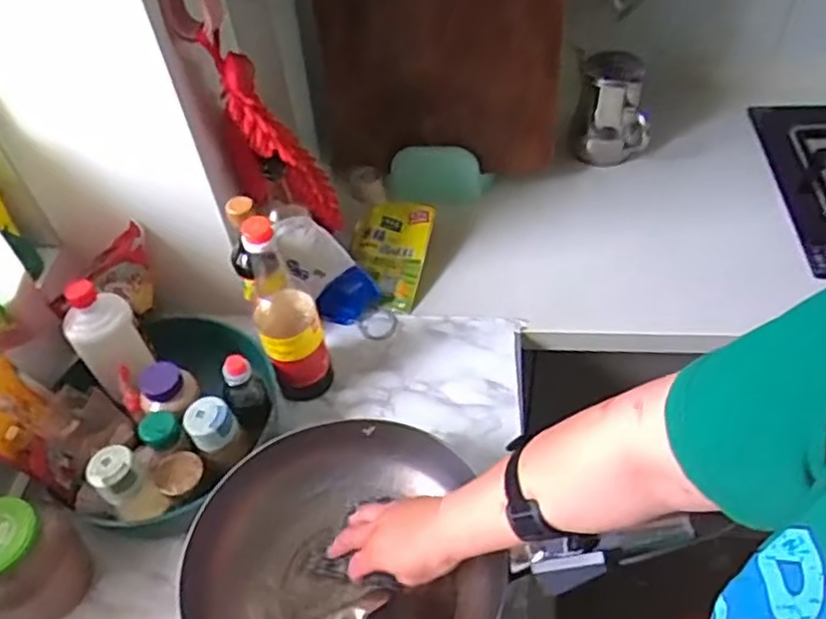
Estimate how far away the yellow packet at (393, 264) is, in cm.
105.7
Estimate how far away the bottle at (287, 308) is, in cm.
85.5
